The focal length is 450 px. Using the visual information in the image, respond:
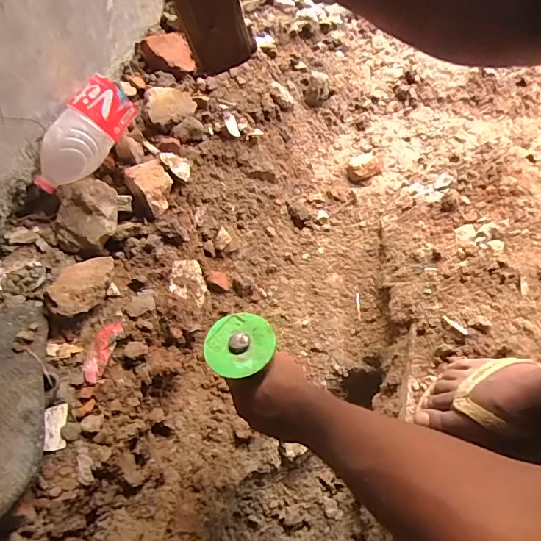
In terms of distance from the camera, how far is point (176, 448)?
624 millimetres

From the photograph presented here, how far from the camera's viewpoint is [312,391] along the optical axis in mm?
429

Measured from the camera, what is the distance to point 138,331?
2.026ft

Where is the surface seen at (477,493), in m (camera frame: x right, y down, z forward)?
(0.113, 0.121, 0.245)

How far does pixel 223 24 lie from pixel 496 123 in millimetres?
1168

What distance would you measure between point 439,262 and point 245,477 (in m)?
0.437

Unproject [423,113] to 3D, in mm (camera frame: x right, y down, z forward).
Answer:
(415, -425, 1221)

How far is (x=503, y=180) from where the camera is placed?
815mm

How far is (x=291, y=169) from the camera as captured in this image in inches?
40.41

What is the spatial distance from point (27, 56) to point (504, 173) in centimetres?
82.0

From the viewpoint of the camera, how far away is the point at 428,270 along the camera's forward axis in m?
0.704

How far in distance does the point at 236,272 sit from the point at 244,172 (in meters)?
0.219

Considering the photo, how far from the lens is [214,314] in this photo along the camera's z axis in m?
0.757

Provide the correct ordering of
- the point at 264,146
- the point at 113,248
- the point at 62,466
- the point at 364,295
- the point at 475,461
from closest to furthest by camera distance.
1. the point at 475,461
2. the point at 62,466
3. the point at 113,248
4. the point at 364,295
5. the point at 264,146

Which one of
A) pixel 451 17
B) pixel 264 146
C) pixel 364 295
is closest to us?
pixel 451 17

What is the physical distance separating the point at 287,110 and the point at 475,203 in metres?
0.466

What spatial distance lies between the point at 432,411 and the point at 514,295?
0.214 m

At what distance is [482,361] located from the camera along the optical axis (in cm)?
55.4

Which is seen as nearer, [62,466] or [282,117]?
[62,466]

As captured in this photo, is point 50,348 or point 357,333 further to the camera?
point 357,333

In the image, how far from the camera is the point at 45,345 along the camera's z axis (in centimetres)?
58.1

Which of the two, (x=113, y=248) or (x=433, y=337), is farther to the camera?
(x=113, y=248)

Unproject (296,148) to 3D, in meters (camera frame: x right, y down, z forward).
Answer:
(0.062, -0.289, 1.072)
